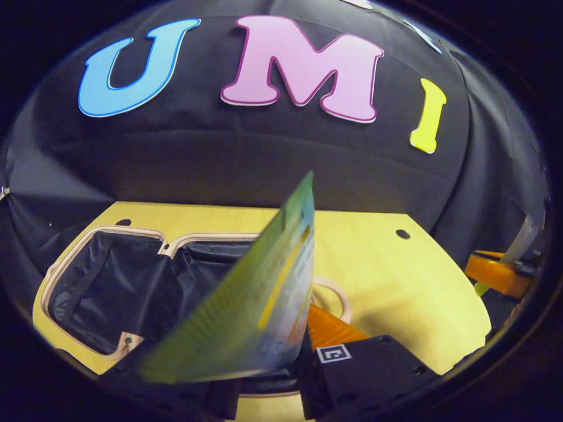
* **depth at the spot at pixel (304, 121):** 36.5 centimetres
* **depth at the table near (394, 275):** 36.7 centimetres
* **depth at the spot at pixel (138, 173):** 40.1 centimetres
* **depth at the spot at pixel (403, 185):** 52.6 centimetres
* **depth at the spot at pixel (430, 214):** 63.6 centimetres
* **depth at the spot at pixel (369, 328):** 24.7 centimetres
